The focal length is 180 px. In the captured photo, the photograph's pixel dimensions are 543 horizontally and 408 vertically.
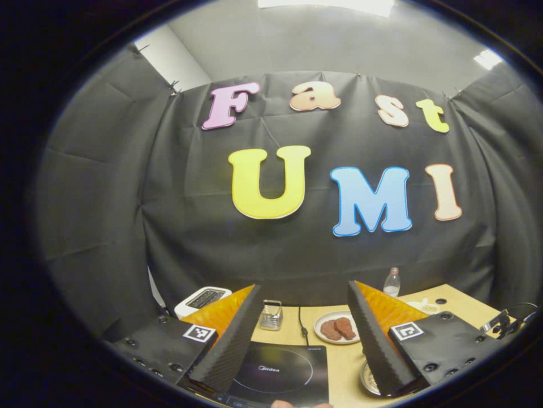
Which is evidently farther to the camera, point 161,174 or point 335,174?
point 161,174

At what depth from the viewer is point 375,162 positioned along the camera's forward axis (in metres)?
0.665

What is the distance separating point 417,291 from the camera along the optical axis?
1.852 feet

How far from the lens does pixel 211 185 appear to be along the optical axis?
30.22 inches

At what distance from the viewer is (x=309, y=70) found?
2.710 ft

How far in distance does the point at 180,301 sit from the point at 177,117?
116.1 cm

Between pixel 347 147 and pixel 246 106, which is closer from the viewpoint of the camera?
pixel 347 147

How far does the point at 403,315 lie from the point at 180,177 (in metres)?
0.926

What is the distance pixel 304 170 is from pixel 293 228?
0.891ft

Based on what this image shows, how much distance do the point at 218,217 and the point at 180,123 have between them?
0.643 meters

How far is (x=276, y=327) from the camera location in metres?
0.509

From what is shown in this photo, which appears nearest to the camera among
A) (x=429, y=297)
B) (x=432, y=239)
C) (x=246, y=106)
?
(x=429, y=297)

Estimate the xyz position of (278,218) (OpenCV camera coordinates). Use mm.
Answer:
(28, 66, 722)

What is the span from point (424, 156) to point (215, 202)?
1015 mm

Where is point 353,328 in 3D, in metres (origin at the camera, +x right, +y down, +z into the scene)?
(0.263, 0.501, 0.442)

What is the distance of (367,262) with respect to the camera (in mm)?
648

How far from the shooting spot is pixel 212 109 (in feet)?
2.658

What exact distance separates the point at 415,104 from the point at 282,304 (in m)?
1.403

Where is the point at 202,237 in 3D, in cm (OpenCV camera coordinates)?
(-31.4, 16.5, 76.4)

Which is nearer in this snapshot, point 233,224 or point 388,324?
point 388,324

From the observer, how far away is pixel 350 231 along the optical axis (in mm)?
674

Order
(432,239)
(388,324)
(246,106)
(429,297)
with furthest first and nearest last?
(246,106)
(432,239)
(429,297)
(388,324)

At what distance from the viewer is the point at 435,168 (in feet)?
1.906
